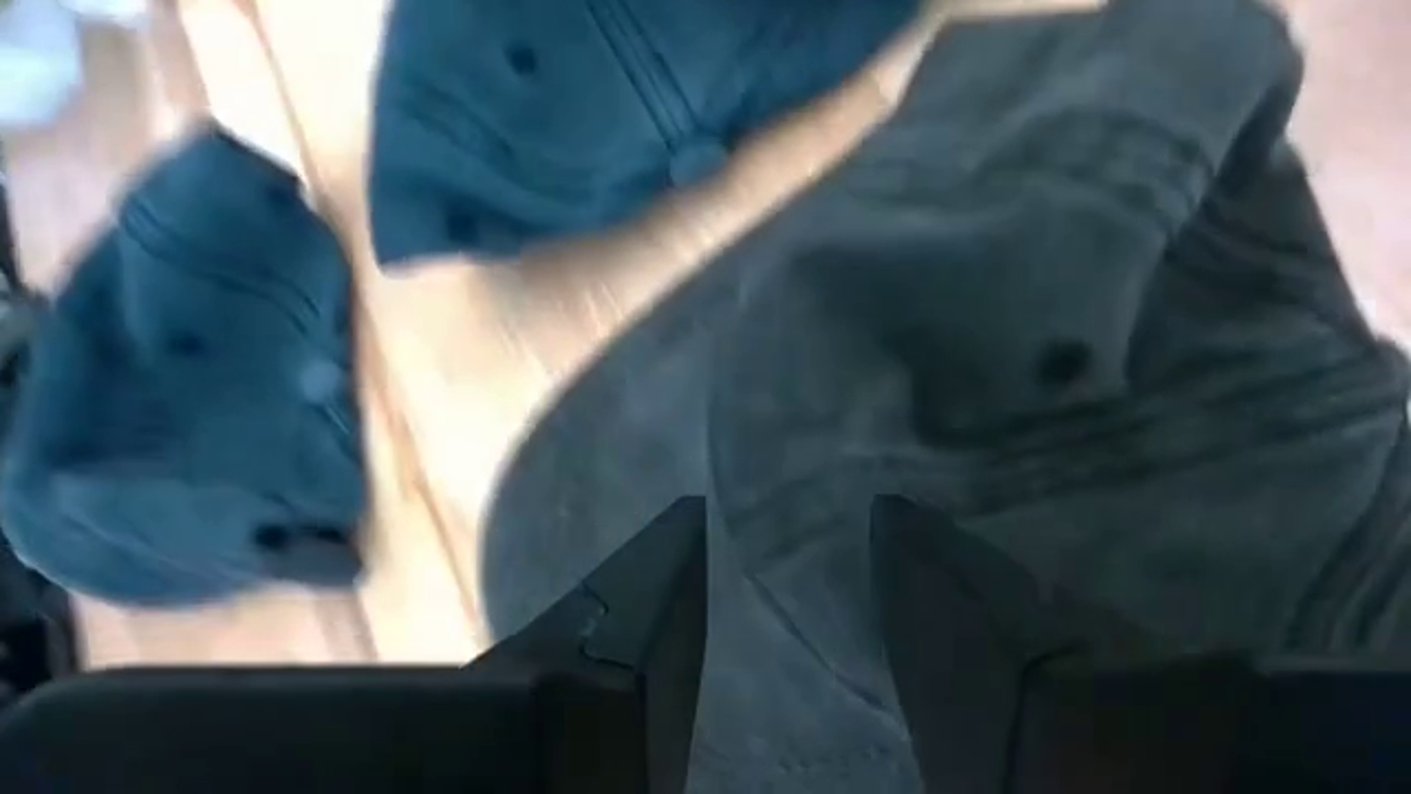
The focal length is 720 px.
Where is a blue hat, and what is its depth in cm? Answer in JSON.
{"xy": [184, 481], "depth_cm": 22.0}
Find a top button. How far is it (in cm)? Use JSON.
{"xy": [702, 155], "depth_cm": 19.1}
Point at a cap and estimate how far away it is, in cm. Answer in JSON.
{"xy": [1030, 334], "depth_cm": 12.7}
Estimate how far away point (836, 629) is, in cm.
13.9
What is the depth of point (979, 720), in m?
0.068
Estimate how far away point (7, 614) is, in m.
0.322
